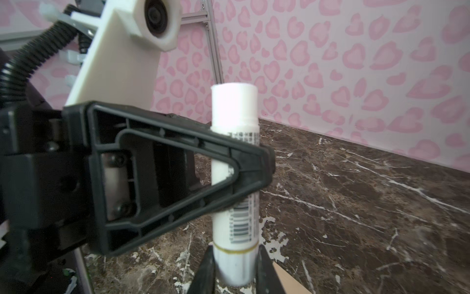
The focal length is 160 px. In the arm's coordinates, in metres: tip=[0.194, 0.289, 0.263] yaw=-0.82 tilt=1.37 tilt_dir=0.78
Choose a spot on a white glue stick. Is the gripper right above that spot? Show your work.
White glue stick: pixel (235, 228)
Spot straight below the gripper: (231, 241)
Error right in the image ~ 0.005 m
Error up in the image ~ -0.003 m
Image right, in the arm's axes = (cos(yaw), sin(yaw)) = (cos(-0.82), sin(-0.82)) = (0.682, -0.731)
Image up, in the arm's axes = (-sin(yaw), cos(yaw)) = (0.731, 0.682)
Move = error right * image right + error up * image up = 0.005 * (0.682, -0.731) + (-0.003) * (0.731, 0.682) = (0.001, -0.006) m
Target = tip + move = (0.194, 0.289) + (0.001, -0.006) = (0.195, 0.283) m
Distance to move = sqrt(0.001**2 + (-0.006)**2) = 0.006 m
Lined up (within 0.02 m)? 0.006 < 0.02, so yes
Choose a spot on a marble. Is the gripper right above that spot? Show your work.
Marble: pixel (364, 212)
Spot straight below the gripper: (231, 241)
Error right in the image ~ 0.250 m
Error up in the image ~ 0.154 m
Image right, in the arm's axes = (cos(yaw), sin(yaw)) = (cos(-0.82), sin(-0.82)) = (0.682, -0.731)
Image up, in the arm's axes = (-sin(yaw), cos(yaw)) = (0.731, 0.682)
Move = error right * image right + error up * image up = 0.250 * (0.682, -0.731) + 0.154 * (0.731, 0.682) = (0.283, -0.078) m
Target = tip + move = (0.194, 0.289) + (0.283, -0.078) = (0.477, 0.211) m
Distance to move = sqrt(0.283**2 + (-0.078)**2) = 0.294 m
Lined up (within 0.02 m)? 0.294 >= 0.02, so no
